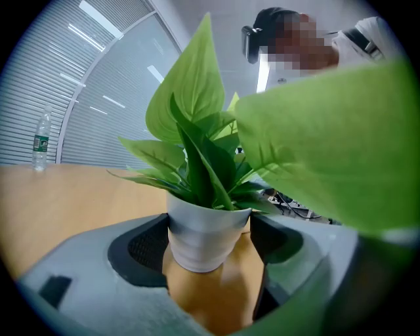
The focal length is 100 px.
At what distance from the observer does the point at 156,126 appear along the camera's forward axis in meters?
0.101

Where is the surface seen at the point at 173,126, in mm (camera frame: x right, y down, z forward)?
(-44, -45, 104)

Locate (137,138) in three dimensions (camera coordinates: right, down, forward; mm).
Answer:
(-710, -271, 809)

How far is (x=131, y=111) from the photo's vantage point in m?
0.676

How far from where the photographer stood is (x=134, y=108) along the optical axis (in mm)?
691

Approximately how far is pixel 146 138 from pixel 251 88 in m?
2.709

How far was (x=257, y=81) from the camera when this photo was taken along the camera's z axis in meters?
1.837

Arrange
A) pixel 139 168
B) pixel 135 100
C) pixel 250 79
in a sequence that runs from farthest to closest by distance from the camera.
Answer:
pixel 250 79
pixel 139 168
pixel 135 100

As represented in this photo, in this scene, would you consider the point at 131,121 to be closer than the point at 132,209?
No

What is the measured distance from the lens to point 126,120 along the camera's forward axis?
654 millimetres

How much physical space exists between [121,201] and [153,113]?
0.842 ft

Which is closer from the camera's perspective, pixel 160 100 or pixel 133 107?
pixel 160 100

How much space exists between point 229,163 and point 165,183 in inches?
2.94

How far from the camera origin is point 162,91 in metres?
0.084

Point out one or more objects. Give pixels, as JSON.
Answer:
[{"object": "bottle", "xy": [41, 141]}]

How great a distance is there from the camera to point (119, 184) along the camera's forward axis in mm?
297

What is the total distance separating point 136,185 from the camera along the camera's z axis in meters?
0.342

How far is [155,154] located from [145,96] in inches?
43.88
